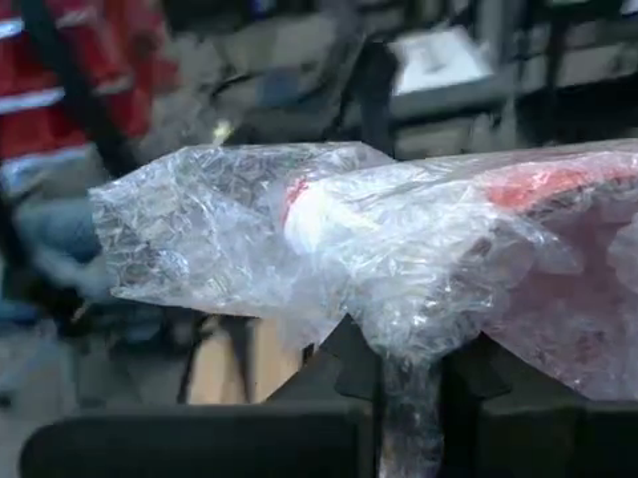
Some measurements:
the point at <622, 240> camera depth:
8.9 cm.
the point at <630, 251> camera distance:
9.0 cm.
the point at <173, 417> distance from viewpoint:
3.5 cm.
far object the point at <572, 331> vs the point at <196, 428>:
The point at <572, 331>.
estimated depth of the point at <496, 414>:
5.1 cm.
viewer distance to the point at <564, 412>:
3.7 cm.
